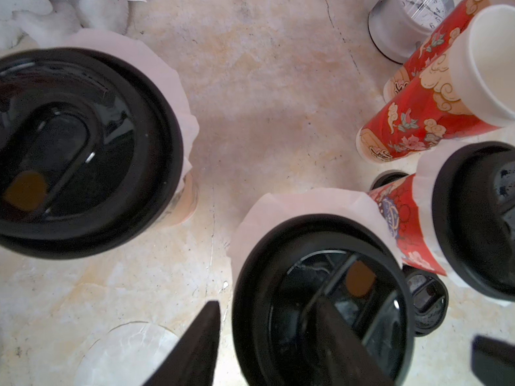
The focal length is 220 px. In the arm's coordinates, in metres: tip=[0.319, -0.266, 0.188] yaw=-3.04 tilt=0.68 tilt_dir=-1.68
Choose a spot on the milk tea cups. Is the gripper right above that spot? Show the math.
Milk tea cups: at (508, 61)
Spot straight below the gripper: (266, 312)
Error right in the picture ≈ 0.212 m
Error up in the picture ≈ 0.162 m
Picture right, in the arm's axes = (cos(yaw), sin(yaw)) = (cos(-3.04), sin(-3.04)) = (-0.995, -0.101)
Picture up, in the arm's axes = (-sin(yaw), cos(yaw)) = (0.101, -0.995)
Move = error right × picture right + error up × picture up = 0.212 × (-0.995, -0.101) + 0.162 × (0.101, -0.995) = (-0.195, -0.183) m
New position = tip + move = (0.319, -0.266) + (-0.195, -0.183) = (0.124, -0.449) m
Length of the move = √((-0.195)² + (-0.183)²) = 0.267 m
Lined up (within 0.02 m)? 0.267 ≥ 0.02, so no
